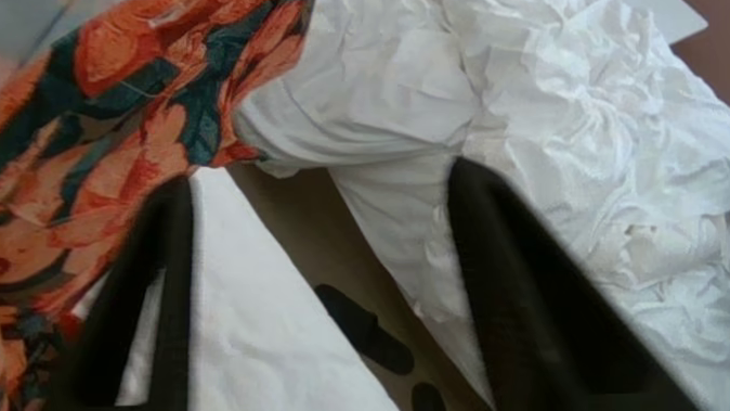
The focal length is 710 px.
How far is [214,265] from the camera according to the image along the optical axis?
729mm

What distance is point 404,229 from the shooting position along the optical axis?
1.227 m

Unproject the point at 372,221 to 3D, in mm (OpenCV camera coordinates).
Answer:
(7, 30, 1293)

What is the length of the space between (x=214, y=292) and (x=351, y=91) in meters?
0.580

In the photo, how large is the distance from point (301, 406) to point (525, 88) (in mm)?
653

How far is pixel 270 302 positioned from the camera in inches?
28.98

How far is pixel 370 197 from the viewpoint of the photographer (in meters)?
1.284

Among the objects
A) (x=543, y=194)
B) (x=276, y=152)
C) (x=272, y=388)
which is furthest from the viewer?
(x=276, y=152)

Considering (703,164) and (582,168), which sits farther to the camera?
(703,164)

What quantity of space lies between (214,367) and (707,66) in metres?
2.320

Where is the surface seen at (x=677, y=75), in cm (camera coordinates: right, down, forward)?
(64.4, -27.1, 158.8)

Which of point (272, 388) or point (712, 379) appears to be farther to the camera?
point (712, 379)

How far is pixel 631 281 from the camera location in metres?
1.117

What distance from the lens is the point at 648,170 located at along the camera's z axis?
1.270m

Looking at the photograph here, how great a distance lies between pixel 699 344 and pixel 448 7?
0.654 meters

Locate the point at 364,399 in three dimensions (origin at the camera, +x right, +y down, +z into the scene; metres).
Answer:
(-0.003, 0.199, 0.724)

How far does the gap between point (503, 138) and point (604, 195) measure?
185mm

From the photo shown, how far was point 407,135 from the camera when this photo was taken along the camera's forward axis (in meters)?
1.150

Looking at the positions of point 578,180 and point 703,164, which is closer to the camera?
point 578,180

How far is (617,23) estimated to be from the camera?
1528mm

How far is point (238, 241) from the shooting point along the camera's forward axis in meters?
0.774

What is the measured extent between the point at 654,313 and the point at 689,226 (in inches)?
7.80

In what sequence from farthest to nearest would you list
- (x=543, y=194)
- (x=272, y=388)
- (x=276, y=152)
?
1. (x=276, y=152)
2. (x=543, y=194)
3. (x=272, y=388)
